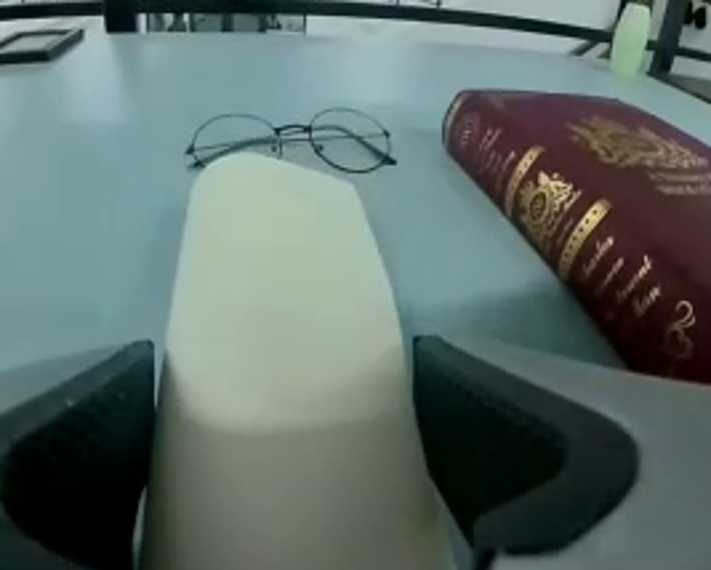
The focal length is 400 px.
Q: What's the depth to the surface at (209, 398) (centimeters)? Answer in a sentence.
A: The surface at (209, 398) is at a depth of 8.8 centimeters.
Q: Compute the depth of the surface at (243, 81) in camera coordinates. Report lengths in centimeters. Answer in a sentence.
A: The surface at (243, 81) sits 33.2 centimeters from the camera.
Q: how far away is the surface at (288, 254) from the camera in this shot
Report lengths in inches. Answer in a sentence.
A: In camera coordinates, the surface at (288, 254) has a depth of 4.5 inches.
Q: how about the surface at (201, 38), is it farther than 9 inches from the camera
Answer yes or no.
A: yes
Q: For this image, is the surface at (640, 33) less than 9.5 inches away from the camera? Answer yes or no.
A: no
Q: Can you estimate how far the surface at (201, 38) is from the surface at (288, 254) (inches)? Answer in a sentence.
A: The surface at (288, 254) and the surface at (201, 38) are 19.7 inches apart.
